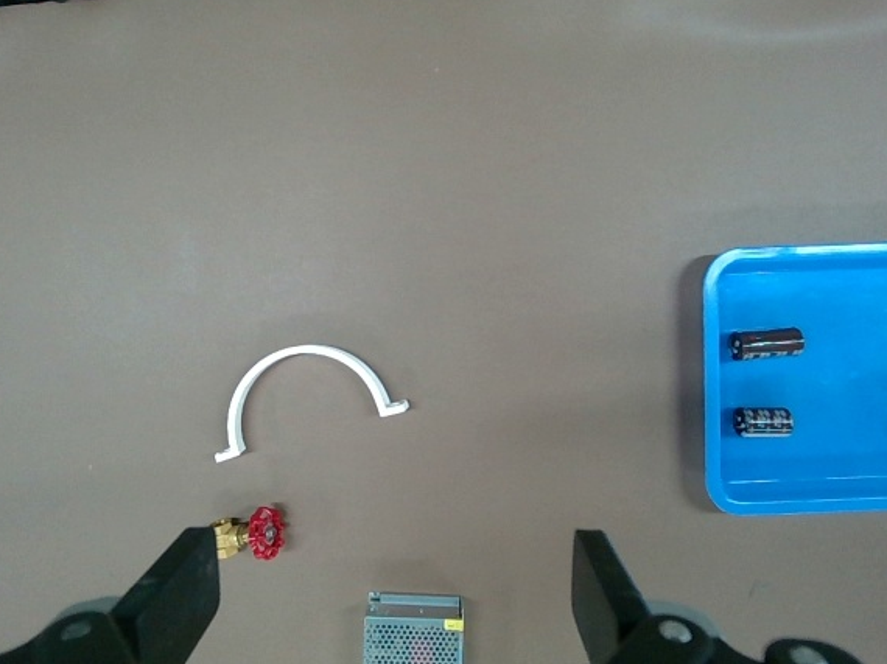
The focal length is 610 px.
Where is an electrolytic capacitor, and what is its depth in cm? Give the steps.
Pixel: (781, 342)
Opposite edges: (730, 346), (803, 341)
Span in the image = √((803 - 730)² + (346 - 341)²) = 73 px
True span ≈ 6.9 cm
Distance from the camera = focal length × true span / span in the image = 610 × 6.9 / 73 = 57.7 cm
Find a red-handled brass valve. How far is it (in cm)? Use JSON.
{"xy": [263, 529], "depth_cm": 58.7}
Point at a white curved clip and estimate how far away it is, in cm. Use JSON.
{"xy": [388, 406], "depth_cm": 59.8}
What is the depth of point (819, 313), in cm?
61.0
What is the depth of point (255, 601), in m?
0.631
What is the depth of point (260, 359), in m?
0.619
